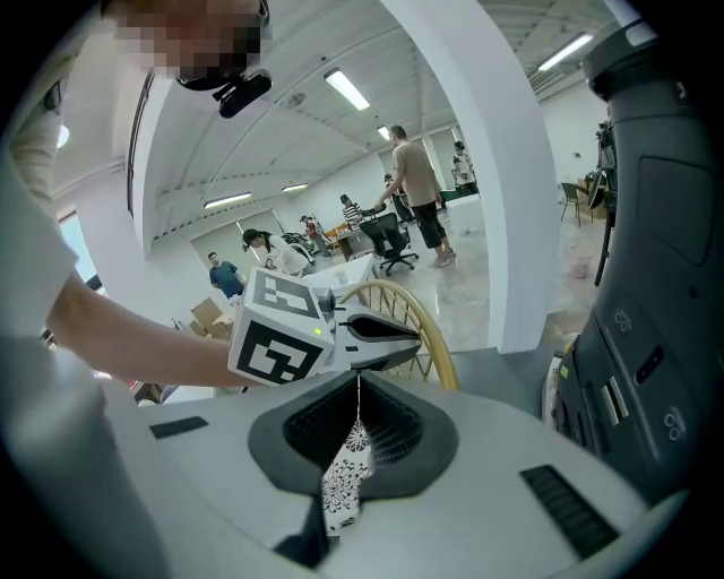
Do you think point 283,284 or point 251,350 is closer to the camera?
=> point 251,350
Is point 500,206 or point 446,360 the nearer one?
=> point 446,360
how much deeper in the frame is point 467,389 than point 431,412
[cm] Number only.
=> 62.1
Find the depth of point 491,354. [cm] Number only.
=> 76.9
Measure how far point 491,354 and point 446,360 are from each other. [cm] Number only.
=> 95.6
